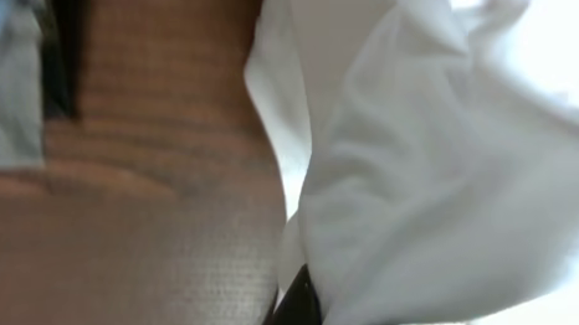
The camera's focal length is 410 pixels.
* **more remote of the spot at pixel column 37, row 283 and the spot at pixel column 24, row 6:** the spot at pixel column 37, row 283
* **Euclidean the spot at pixel column 174, row 45–the spot at pixel column 277, row 191:** 9 cm
* **the spot at pixel column 277, row 191 z-depth:** 20 cm
* **range the spot at pixel column 24, row 6 to the spot at pixel column 34, row 316:** 14 cm
* **line length the spot at pixel column 271, row 269 to the spot at pixel column 111, row 246:** 8 cm
* **distance from camera to the spot at pixel column 271, row 269:** 20 cm
* **the spot at pixel column 111, row 246 distance from viewpoint:** 20 cm
